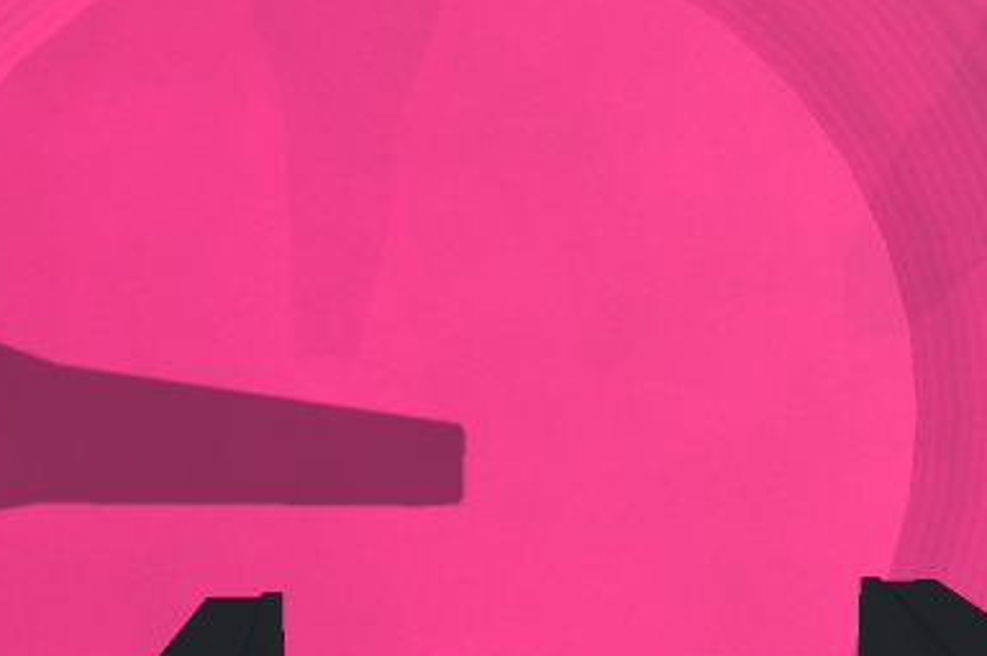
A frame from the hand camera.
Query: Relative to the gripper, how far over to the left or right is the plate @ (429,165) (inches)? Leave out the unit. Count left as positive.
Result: 0.6
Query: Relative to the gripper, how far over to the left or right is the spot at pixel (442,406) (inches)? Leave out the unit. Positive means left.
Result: 0.5
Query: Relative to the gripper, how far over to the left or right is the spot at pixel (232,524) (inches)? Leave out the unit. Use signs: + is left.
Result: 1.6
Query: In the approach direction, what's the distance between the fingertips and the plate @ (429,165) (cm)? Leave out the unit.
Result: 3.6
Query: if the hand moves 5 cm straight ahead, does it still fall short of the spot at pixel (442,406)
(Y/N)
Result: N.
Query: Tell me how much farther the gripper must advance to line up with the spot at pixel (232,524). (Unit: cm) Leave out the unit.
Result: 3.7
